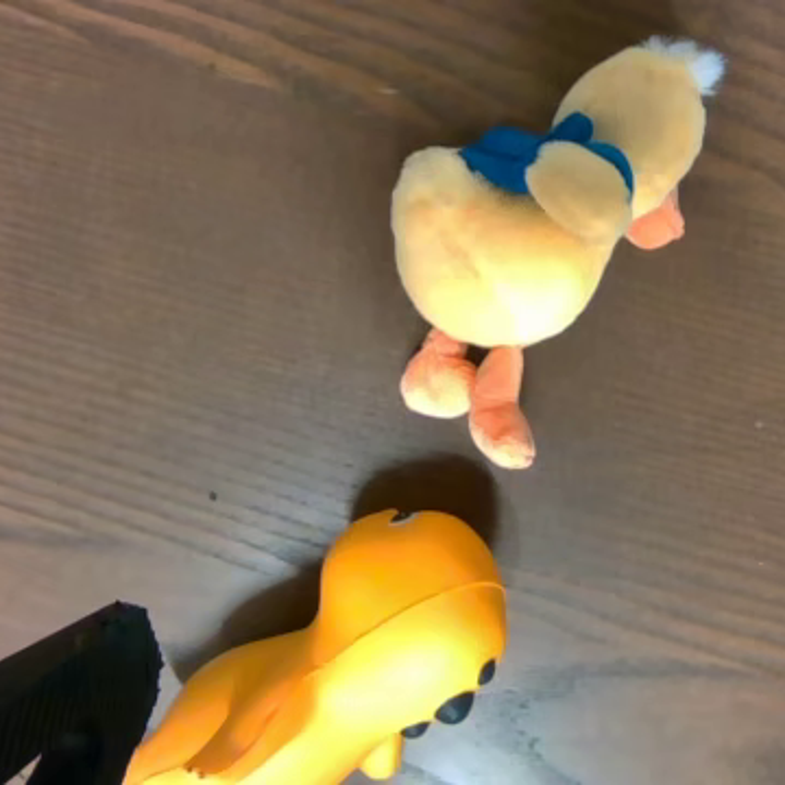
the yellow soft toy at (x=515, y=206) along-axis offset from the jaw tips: 14.0 cm
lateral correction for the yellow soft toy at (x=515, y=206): right
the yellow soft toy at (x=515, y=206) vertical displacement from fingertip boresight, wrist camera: 3.0 cm up
